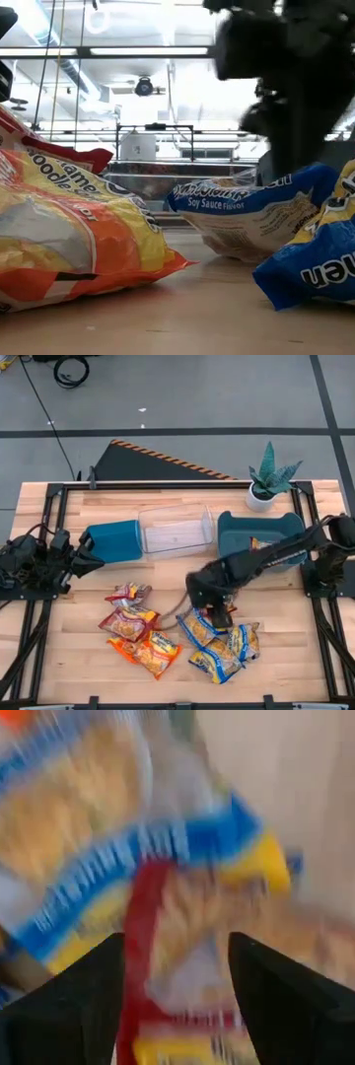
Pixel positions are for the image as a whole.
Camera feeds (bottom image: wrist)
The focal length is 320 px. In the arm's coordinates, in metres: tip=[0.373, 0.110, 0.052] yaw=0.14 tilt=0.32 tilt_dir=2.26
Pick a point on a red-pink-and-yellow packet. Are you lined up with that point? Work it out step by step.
Red-pink-and-yellow packet: at (204, 955)
Spot straight below the gripper: (184, 929)
Error right in the picture: about 0.009 m
Error up in the picture: about -0.011 m
Picture right, in the arm's axes = (cos(yaw), sin(yaw)) = (cos(0.14), sin(0.14)) = (0.990, 0.140)
Picture up, in the arm's axes = (-sin(yaw), cos(yaw)) = (-0.140, 0.990)
Move = error right * picture right + error up * picture up = 0.009 * (0.990, 0.140) + (-0.011) * (-0.140, 0.990) = (0.010, -0.010) m
Target = tip + move = (0.373, 0.110) + (0.010, -0.010) = (0.383, 0.100) m
Distance to move = sqrt(0.010^2 + (-0.010)^2) = 0.014 m
Lined up (within 0.02 m)? 0.014 < 0.02, so yes
